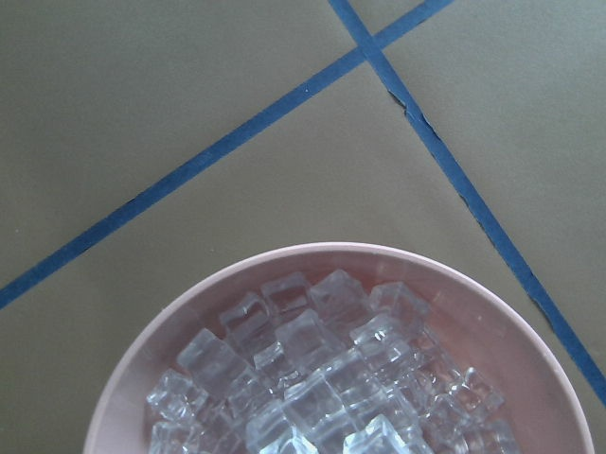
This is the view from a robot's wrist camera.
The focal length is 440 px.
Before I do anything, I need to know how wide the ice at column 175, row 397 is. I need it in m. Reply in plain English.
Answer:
roughly 0.025 m
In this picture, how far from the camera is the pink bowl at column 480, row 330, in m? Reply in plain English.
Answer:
Approximately 0.202 m.
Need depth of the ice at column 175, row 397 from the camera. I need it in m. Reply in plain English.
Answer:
The ice at column 175, row 397 sits about 0.211 m away.
